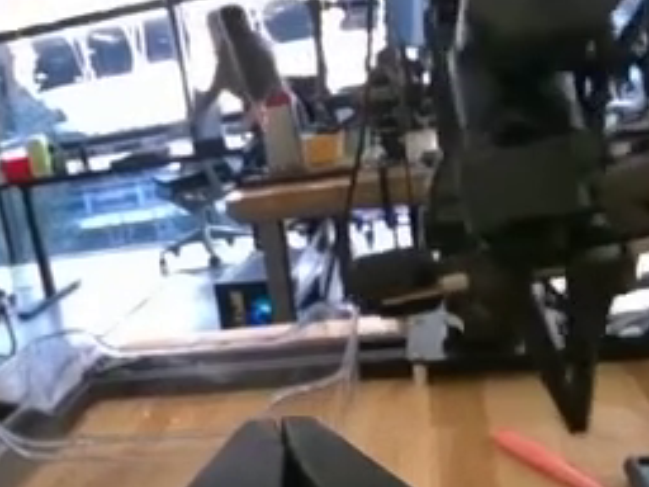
dist the surface at column 607, row 467 to the surface at column 21, row 168: 155.7 in
dist the surface at column 54, row 123 to the surface at column 624, row 303: 164.8 in
dist the surface at column 313, row 465 to the surface at column 135, row 412: 26.4 in
closest between the surface at column 21, row 168 and the surface at column 313, row 465: the surface at column 313, row 465
the surface at column 470, row 130 or the surface at column 135, row 412 in front: the surface at column 470, row 130
the surface at column 607, row 467 range from camera: 21.0 in
